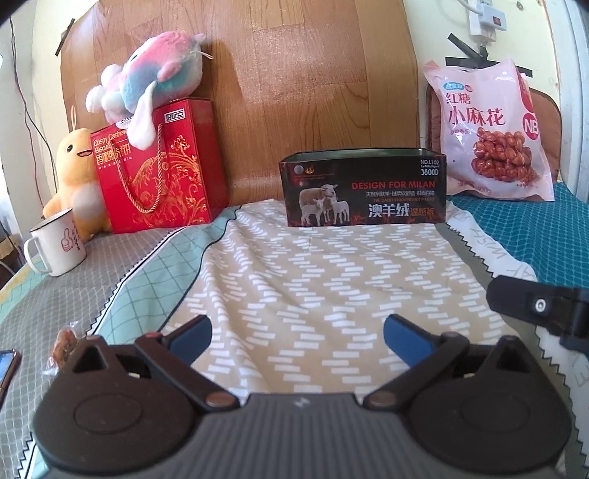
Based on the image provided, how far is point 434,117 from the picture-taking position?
39.8cm

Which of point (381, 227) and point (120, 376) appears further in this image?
point (381, 227)

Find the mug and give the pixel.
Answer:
(59, 247)

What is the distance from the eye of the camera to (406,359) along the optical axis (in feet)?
0.351

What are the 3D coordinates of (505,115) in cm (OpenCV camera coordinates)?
(30.8, -20.8, 28.8)

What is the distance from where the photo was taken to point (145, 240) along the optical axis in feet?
1.182

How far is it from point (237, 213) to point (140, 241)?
0.514 feet

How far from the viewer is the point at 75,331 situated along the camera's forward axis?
0.185 metres

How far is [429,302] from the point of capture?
185 mm

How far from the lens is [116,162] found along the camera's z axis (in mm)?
348

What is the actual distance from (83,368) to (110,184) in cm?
42.7

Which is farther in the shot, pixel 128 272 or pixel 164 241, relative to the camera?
pixel 164 241

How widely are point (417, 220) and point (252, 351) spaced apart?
24.6cm

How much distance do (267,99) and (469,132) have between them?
32.9 centimetres

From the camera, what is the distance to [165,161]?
1.187 ft

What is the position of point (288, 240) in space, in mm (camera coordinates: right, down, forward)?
(-14, -14, 305)

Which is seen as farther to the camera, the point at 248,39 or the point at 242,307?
the point at 248,39

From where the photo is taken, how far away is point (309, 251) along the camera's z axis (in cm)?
27.8
